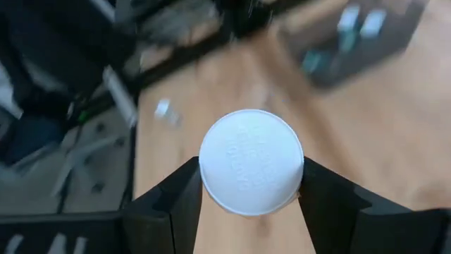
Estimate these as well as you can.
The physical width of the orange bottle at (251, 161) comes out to 4.4 centimeters.
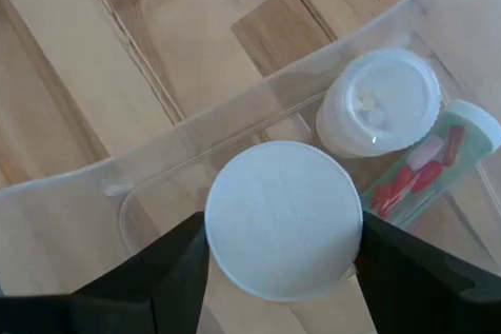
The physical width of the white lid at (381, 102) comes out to 2.9 centimeters.
